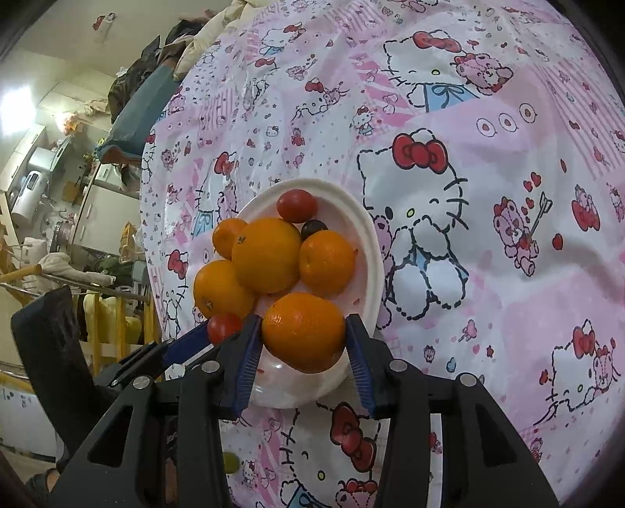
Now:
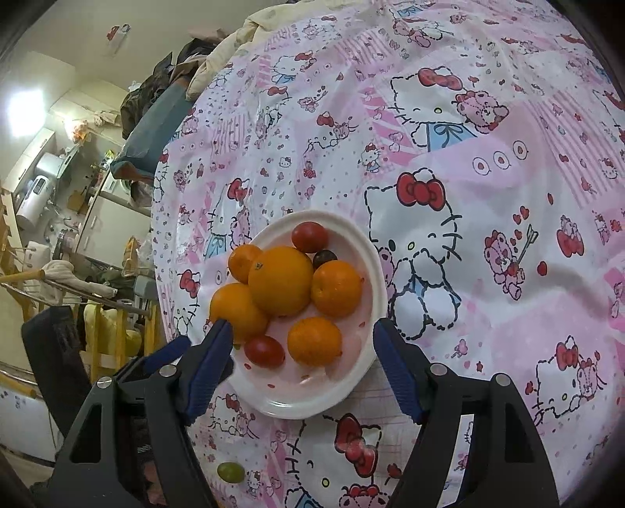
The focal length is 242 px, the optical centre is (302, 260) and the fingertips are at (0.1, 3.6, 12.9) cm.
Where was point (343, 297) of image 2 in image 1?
[333, 272]
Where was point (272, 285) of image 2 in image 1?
[256, 259]
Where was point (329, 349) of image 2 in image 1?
[320, 330]
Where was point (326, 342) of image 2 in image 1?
[315, 321]
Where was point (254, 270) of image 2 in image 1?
[237, 244]
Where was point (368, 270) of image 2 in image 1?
[362, 241]
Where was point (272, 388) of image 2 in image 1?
[262, 373]
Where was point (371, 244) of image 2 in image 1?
[366, 212]
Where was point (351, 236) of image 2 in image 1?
[343, 204]
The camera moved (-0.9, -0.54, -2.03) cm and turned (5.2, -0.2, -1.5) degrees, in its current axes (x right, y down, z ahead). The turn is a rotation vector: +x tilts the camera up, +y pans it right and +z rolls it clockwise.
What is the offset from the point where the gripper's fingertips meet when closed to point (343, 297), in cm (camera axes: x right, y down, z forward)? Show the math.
Same point in image 1: (333, 272)
Lens distortion: small
Without the rotation = (333, 272) rotated by (-5.2, 0.2, 1.5) degrees = (334, 295)
Disparity in x = 334 − 343 = -9 px, too small to triangulate
Estimated depth ≈ 17.9 cm
Right of the camera = (x − centre x) × depth ÷ focal length = (343 − 302) × 17.9 ÷ 242 = 3.0 cm
Down from the camera = (y − centre y) × depth ÷ focal length = (297 − 260) × 17.9 ÷ 242 = 2.7 cm
Offset = (right, down, depth) − fingertips = (3.0, 2.7, 17.9) − (0.1, 3.6, 12.9) = (2.9, -0.9, 5.0) cm
Is that point where the fingertips would close? no
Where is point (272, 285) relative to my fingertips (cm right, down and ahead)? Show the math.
Same point in image 1: (256, 259)
Lens distortion: small
Without the rotation = (256, 259) rotated by (-5.2, 0.2, 1.5) degrees = (256, 280)
Disparity in x = 256 − 272 = -16 px
Pixels from centre = 256 − 302 = -46 px
Depth = (focal length × move right − pixels from centre × move ahead) ÷ disparity = (242 × (-0.9) − (-46) × (-2.03)) ÷ (-16) = (-217.8 − 93.38) ÷ (-16) = -311.18 ÷ (-16) = 19.4 cm
Right of the camera = (x − centre x) × depth ÷ focal length = (272 − 302) × 19.4 ÷ 242 = -2.4 cm
Down from the camera = (y − centre y) × depth ÷ focal length = (285 − 260) × 19.4 ÷ 242 = 2.0 cm
Offset = (right, down, depth) − fingertips = (-2.4, 2.0, 19.4) − (0.1, 3.6, 12.9) = (-2.5, -1.6, 6.5) cm
Is that point where the fingertips would close? no
